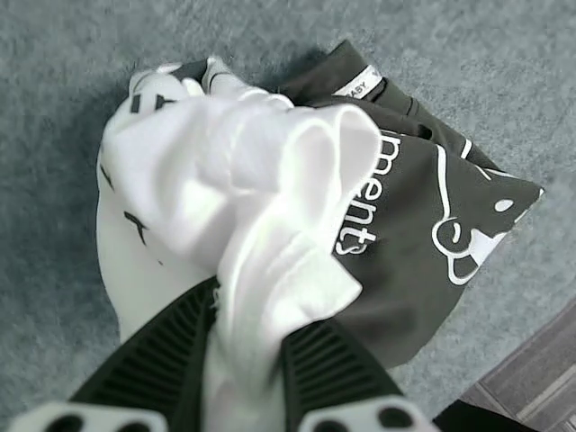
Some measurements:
The range from the camera to point (x=15, y=33) is 9 in.
Measured from the camera, point (x=74, y=61) is 9 in away.
The range from the camera to point (x=411, y=312) is 9 in.
Point (x=15, y=34) is at a depth of 9 in.
The direct distance between point (x=564, y=202) and point (x=310, y=94) works out to 7 in.
The estimated depth of point (x=140, y=59) from the camera is 9 in.
Measured from the camera, the farther of point (x=310, y=94) and point (x=564, y=202) is point (x=564, y=202).
